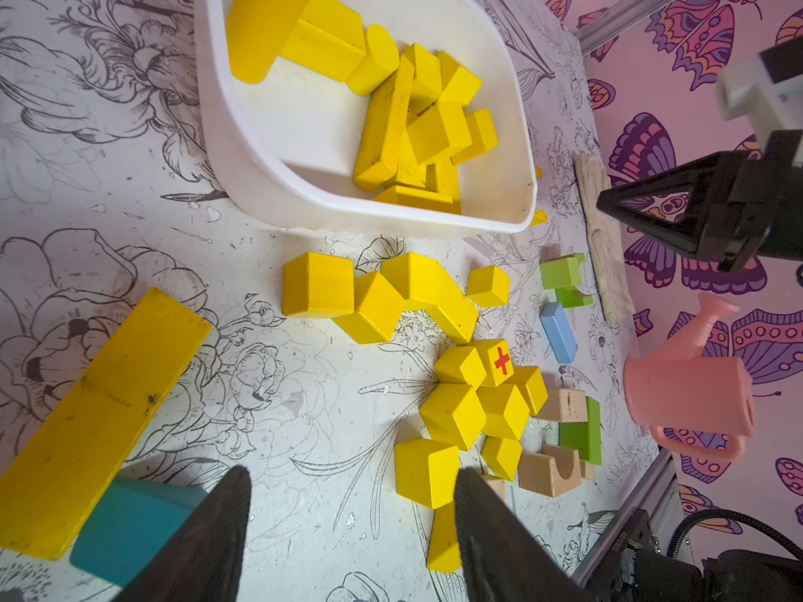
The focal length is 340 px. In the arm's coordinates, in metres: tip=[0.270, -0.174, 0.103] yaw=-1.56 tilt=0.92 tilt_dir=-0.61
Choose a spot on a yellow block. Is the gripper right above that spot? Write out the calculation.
Yellow block: pixel (35, 508)
Where the gripper would land: (239, 441)
Offset right in the image ≈ -0.072 m
Offset up in the image ≈ -0.011 m
Image right, in the arm's axes = (cos(yaw), sin(yaw)) = (cos(-1.56), sin(-1.56)) = (0.011, -1.000)
Image up, in the arm's axes = (-sin(yaw), cos(yaw)) = (1.000, 0.011)
Move = offset right * image right + offset up * image up = -0.072 * (0.011, -1.000) + (-0.011) * (1.000, 0.011) = (-0.012, 0.072) m
New position = tip + move = (0.270, -0.174) + (-0.012, 0.072) = (0.258, -0.102) m
Length of the move = sqrt((-0.012)^2 + 0.072^2) = 0.073 m
Lined up (within 0.02 m)? 0.073 >= 0.02, so no
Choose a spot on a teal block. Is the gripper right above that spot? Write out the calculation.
Teal block: pixel (139, 512)
Where the gripper would land: (239, 441)
Offset right in the image ≈ -0.041 m
Offset up in the image ≈ -0.019 m
Image right, in the arm's axes = (cos(yaw), sin(yaw)) = (cos(-1.56), sin(-1.56)) = (0.011, -1.000)
Image up, in the arm's axes = (-sin(yaw), cos(yaw)) = (1.000, 0.011)
Move = offset right * image right + offset up * image up = -0.041 * (0.011, -1.000) + (-0.019) * (1.000, 0.011) = (-0.019, 0.041) m
New position = tip + move = (0.270, -0.174) + (-0.019, 0.041) = (0.251, -0.133) m
Length of the move = sqrt((-0.019)^2 + 0.041^2) = 0.045 m
Lined up (within 0.02 m)? 0.045 >= 0.02, so no
